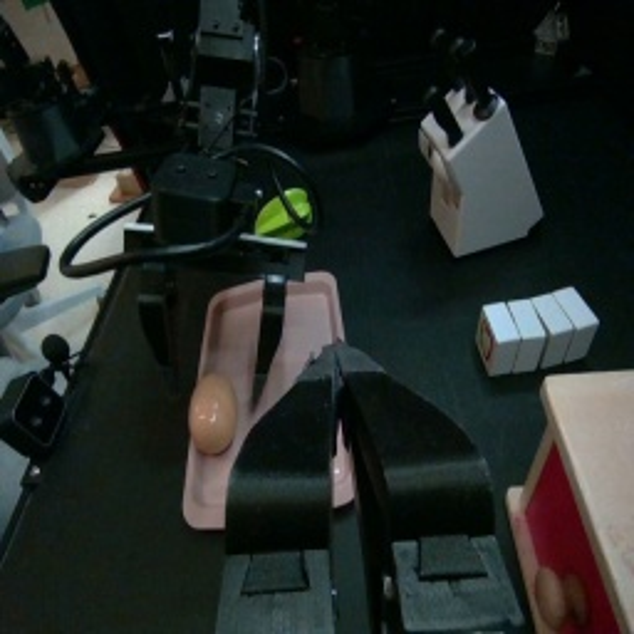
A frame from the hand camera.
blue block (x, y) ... Can't see any blue block.
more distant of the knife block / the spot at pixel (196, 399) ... The knife block.
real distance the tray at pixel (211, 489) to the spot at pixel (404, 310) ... 23.1 cm.
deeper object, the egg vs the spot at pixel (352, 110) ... The spot at pixel (352, 110).
